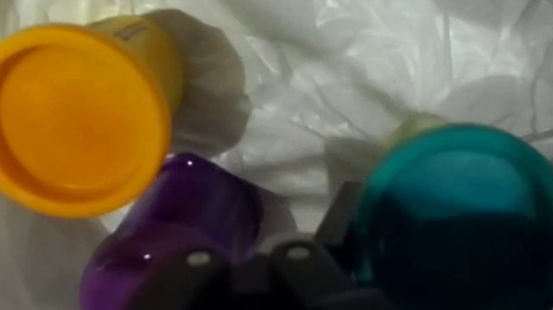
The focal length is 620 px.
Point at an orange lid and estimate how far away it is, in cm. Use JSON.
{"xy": [66, 114], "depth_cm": 16.0}
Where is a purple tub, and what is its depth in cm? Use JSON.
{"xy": [200, 199], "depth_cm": 19.6}
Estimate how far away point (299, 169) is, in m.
0.21
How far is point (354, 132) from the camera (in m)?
0.21
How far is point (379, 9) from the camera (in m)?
0.19
